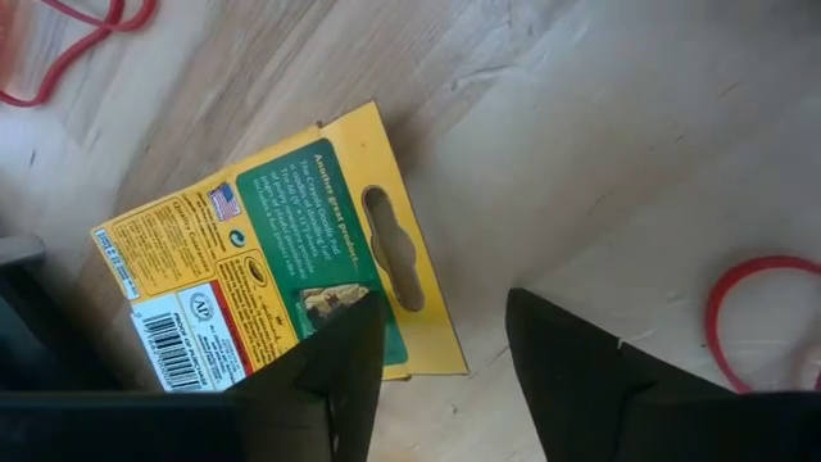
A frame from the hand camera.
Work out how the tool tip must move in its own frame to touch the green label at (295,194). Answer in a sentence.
For the tool tip to get to the green label, move it 40 mm to the left, 29 mm up and 5 mm forward.
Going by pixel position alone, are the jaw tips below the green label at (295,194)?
Yes.
